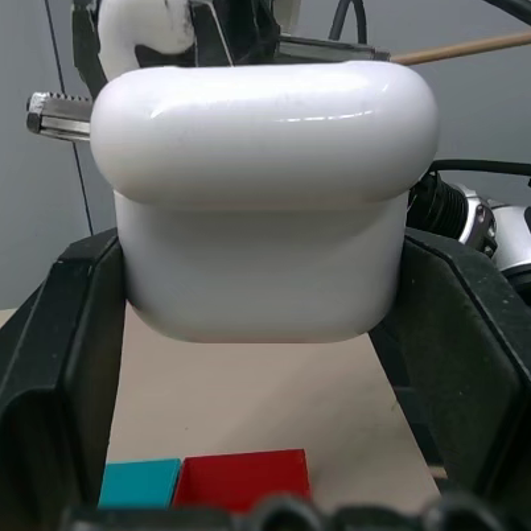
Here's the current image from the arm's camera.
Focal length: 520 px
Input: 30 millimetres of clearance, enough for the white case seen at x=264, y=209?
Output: No
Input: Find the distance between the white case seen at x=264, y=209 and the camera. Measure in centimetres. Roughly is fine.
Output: Somewhere near 8 centimetres.
